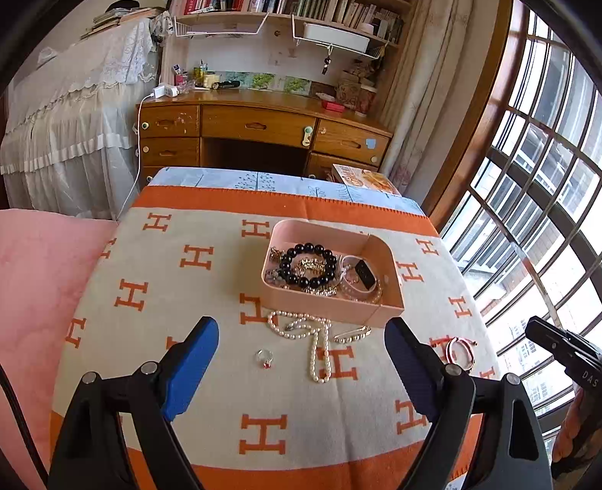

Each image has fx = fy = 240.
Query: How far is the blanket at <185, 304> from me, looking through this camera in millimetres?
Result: Roughly 259 mm.
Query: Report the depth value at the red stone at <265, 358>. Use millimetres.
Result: The red stone at <265, 358> sits about 235 mm away.
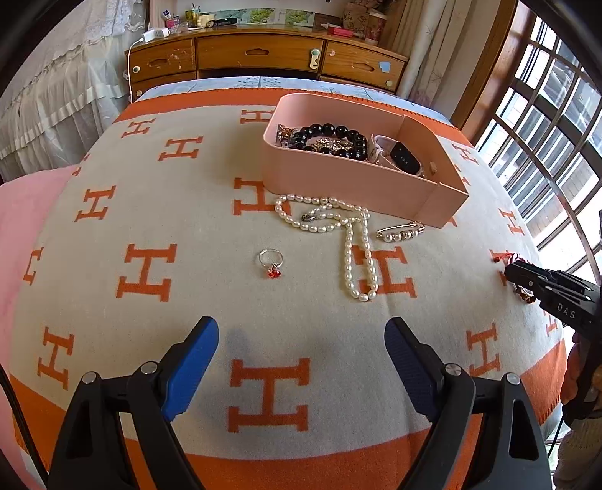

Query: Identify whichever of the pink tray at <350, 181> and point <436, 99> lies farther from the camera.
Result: Point <436, 99> is farther.
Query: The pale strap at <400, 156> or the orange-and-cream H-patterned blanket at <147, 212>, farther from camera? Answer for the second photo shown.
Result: The pale strap sits farther back.
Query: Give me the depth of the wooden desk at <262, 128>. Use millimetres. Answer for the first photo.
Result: Estimated at 906 mm.
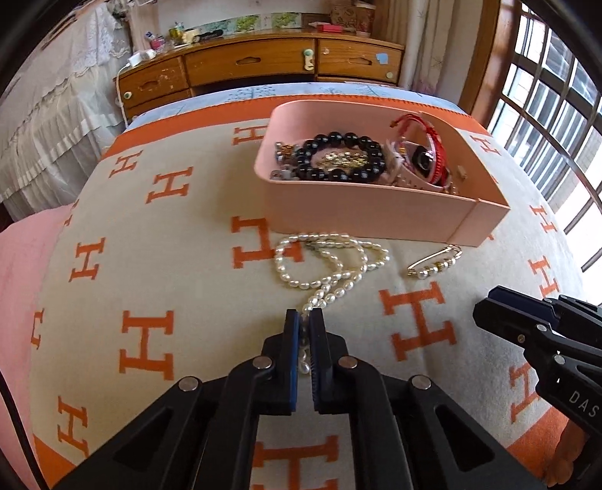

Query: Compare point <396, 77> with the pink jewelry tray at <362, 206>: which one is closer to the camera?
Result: The pink jewelry tray at <362, 206> is the nearer one.
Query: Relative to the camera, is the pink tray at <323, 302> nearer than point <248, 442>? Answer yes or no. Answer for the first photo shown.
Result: no
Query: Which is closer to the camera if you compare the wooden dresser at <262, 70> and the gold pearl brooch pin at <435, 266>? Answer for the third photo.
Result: The gold pearl brooch pin is nearer the lens.
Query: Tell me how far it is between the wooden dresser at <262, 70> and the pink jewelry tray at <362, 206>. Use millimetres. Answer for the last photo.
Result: My estimate is 871 mm.
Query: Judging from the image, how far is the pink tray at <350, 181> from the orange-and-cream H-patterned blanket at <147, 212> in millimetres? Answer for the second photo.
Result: Roughly 168 mm.
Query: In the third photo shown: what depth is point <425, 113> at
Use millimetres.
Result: About 189 mm.
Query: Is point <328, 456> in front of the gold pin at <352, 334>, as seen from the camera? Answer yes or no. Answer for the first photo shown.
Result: yes
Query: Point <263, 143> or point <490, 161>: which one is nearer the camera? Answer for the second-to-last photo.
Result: Pretty sure it's point <263, 143>.
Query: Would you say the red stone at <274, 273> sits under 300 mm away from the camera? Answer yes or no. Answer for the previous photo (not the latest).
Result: yes
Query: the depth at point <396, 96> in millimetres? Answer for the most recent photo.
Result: I'd estimate 337 mm.
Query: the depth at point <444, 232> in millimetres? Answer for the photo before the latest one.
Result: 200 mm.
